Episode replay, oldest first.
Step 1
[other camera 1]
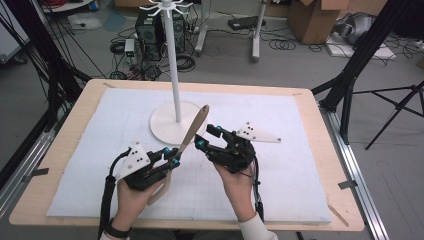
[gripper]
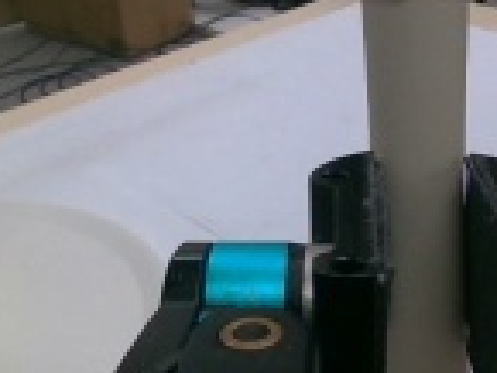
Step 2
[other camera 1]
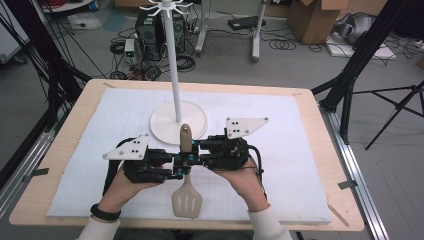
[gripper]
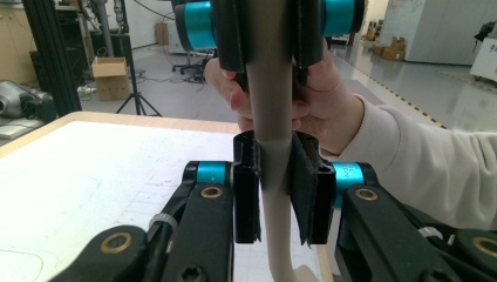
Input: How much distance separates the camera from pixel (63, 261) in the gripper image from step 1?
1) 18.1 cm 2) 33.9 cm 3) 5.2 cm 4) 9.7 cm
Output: 2
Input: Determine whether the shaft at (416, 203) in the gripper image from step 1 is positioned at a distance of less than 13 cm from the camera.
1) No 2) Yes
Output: 2
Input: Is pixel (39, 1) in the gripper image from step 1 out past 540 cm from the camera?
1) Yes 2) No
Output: 2
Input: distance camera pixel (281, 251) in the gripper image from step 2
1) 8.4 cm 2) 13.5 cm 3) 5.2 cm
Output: 2
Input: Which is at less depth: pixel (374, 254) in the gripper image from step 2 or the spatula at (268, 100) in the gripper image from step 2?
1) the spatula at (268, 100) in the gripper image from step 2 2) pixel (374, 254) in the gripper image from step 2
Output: 2
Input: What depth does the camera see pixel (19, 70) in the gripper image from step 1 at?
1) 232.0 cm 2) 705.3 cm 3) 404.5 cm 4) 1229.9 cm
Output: 1
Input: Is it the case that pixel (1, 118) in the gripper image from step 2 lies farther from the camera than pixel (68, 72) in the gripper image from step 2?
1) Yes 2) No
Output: 1
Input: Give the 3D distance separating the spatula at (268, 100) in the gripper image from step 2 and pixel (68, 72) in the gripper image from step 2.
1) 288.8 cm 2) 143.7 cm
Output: 2
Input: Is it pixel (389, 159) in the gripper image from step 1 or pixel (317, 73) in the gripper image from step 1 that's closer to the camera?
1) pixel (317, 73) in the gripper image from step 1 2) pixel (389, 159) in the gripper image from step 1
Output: 2
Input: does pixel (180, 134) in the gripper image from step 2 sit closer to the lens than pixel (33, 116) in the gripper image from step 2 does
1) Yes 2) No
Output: 1
